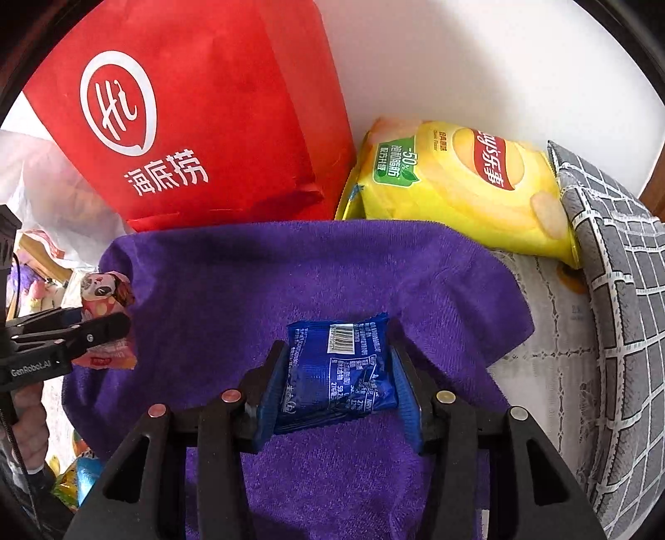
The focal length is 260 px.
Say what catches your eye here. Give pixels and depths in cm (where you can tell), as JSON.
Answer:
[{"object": "grey checked cushion", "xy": [615, 291]}, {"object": "blue snack packet", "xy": [336, 369], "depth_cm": 9.9}, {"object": "yellow chip bag", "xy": [466, 187], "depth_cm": 14.0}, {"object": "purple towel", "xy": [291, 269], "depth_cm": 17.1}, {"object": "pink packet", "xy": [103, 299]}]

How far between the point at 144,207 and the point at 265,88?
0.546ft

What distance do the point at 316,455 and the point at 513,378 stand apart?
4.72 inches

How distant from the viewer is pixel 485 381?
88 mm

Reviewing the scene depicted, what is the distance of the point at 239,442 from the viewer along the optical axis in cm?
6.2

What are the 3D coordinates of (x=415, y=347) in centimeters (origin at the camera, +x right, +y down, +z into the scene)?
(3.6, 3.0, 11.3)

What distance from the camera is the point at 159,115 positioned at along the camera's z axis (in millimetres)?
90

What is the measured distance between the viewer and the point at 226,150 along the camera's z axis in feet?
0.37

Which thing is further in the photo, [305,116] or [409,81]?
[409,81]

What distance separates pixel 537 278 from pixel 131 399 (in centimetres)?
32.9

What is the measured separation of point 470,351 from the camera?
0.10 m

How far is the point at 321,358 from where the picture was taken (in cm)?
10.6

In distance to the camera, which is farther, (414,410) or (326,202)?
(326,202)

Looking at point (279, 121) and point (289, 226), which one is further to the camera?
point (289, 226)

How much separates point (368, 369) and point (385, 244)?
0.239 feet

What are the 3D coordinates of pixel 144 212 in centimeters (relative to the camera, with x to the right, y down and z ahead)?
(-17.6, -6.4, 17.6)

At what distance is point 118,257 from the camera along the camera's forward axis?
20.1cm

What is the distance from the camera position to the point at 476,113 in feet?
0.56
